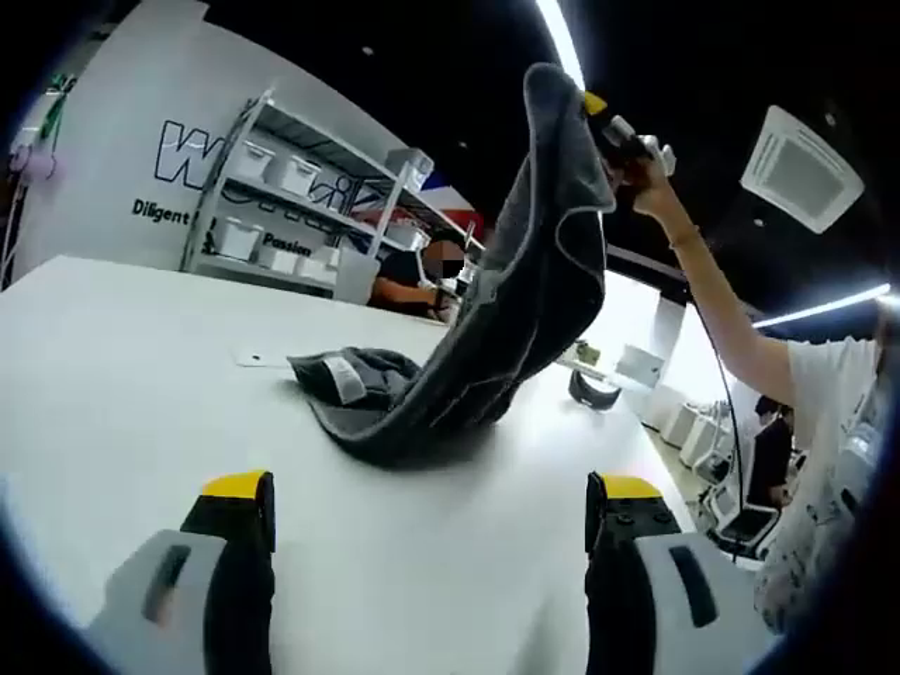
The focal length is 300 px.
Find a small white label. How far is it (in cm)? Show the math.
Location: (352, 390)
Edges: (336, 356), (356, 400)
Size in pixels = sqrt((356 - 336)^2 + (400 - 356)^2) = 48 px
True size: about 5.0 cm
Depth = focal length * true size / size in pixels = 300 * 5.0 / 48 = 31.2 cm
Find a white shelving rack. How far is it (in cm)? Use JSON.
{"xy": [263, 116], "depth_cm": 138.1}
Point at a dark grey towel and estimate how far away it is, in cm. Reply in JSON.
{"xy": [411, 415], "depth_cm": 23.1}
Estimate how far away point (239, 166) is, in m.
1.356
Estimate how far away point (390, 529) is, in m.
0.159
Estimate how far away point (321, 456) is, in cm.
20.7
